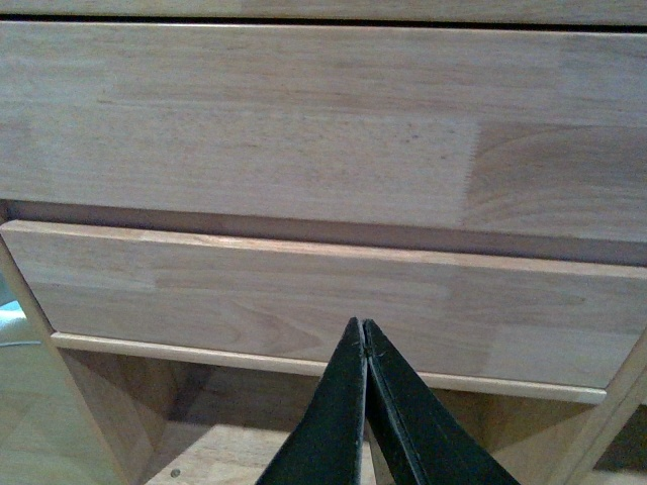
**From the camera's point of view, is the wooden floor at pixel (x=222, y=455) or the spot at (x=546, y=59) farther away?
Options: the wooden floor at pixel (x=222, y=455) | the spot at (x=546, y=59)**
the wooden floor at pixel (x=222, y=455)

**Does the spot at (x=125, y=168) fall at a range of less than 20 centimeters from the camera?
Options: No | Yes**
No

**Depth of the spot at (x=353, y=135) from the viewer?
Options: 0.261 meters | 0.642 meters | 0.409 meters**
0.261 meters

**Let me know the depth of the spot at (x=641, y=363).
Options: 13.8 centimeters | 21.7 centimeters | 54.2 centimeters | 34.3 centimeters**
34.3 centimeters

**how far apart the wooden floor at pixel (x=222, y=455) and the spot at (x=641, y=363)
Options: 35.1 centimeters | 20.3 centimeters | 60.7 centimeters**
60.7 centimeters

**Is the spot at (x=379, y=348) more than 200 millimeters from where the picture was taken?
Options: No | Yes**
No

